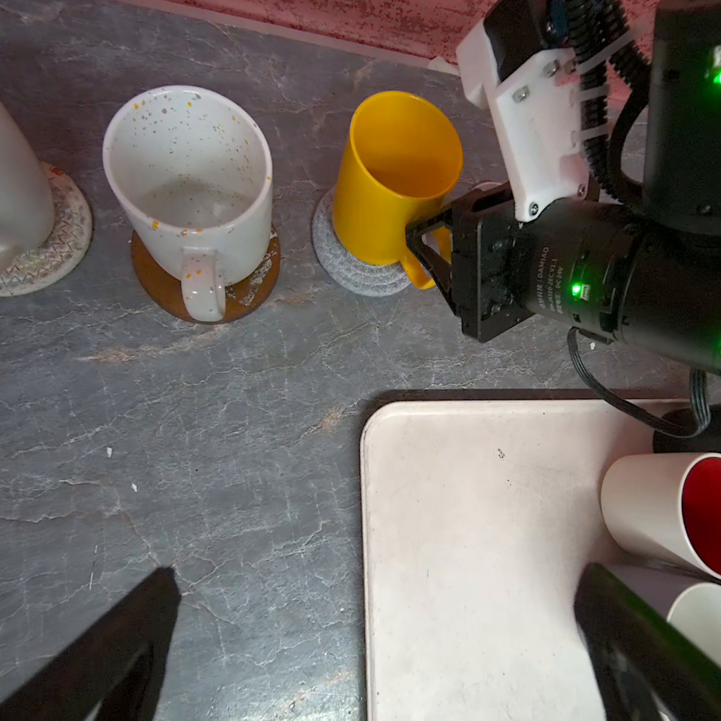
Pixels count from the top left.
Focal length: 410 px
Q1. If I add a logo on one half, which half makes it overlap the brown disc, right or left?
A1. Left.

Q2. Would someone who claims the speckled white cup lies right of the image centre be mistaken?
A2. Yes.

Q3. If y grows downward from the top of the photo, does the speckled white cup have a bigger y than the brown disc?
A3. No.

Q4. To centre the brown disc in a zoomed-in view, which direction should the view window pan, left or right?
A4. Left.

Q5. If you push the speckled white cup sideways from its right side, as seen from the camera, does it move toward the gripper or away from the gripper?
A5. Away from the gripper.

